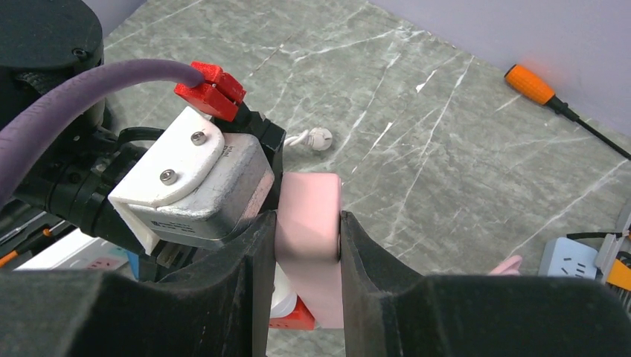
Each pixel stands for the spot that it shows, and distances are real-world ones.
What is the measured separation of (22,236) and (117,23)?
0.406m

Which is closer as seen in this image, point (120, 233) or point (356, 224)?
point (356, 224)

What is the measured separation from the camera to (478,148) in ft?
1.407

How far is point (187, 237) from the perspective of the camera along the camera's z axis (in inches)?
4.98

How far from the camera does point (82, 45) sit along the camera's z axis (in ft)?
0.420

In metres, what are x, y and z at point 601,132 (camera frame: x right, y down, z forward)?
(0.366, -0.059, 0.417)

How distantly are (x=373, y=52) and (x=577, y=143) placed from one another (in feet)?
1.001

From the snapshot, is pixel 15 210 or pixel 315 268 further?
pixel 15 210

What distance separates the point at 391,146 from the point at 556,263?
232 mm

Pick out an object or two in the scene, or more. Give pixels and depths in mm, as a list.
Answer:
- pink socket block (309, 216): 139 mm

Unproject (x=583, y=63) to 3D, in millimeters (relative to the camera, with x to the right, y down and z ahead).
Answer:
(314, -136, 383)

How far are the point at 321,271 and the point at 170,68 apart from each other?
0.319 ft

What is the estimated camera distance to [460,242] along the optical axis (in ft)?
1.293

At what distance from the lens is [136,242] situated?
177 mm

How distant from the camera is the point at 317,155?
0.452m

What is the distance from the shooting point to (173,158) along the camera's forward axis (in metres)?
0.120

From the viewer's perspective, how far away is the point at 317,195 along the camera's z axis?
0.477 feet
